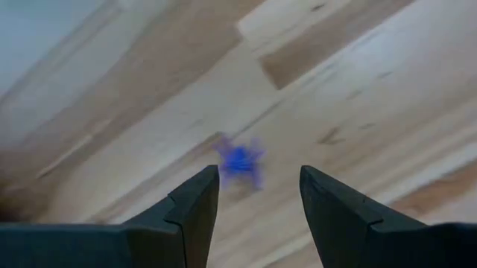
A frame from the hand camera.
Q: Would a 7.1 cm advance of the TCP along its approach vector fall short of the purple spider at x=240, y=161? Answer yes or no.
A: no
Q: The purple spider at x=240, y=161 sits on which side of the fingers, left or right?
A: left
